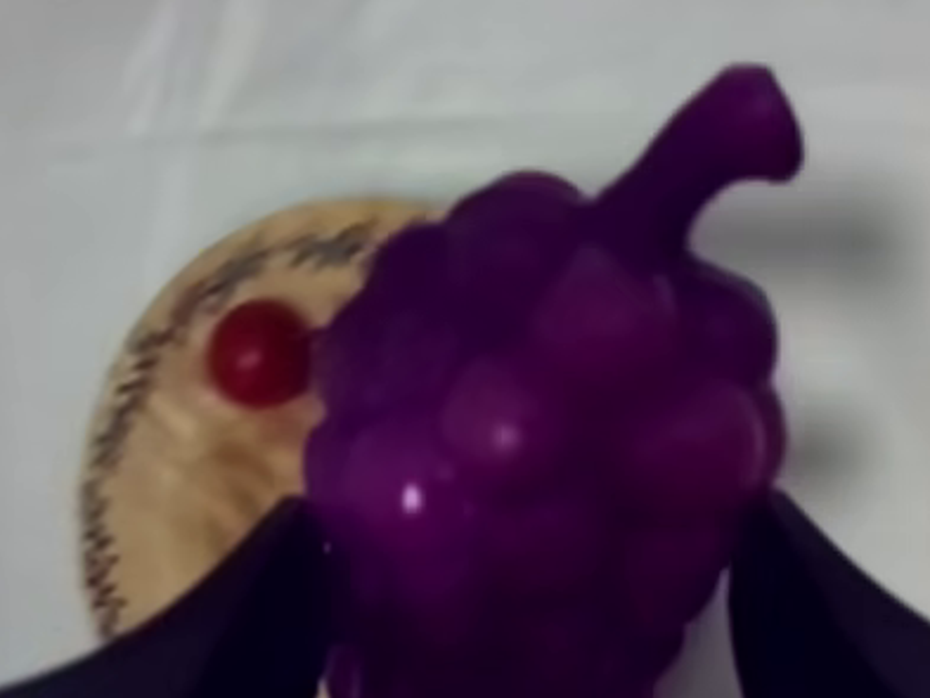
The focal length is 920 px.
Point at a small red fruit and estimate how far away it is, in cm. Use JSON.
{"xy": [261, 344], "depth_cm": 37.4}
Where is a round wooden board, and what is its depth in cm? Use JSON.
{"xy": [195, 457], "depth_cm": 42.1}
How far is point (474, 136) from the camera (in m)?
0.406
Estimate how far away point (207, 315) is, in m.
0.420
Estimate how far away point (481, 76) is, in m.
0.408
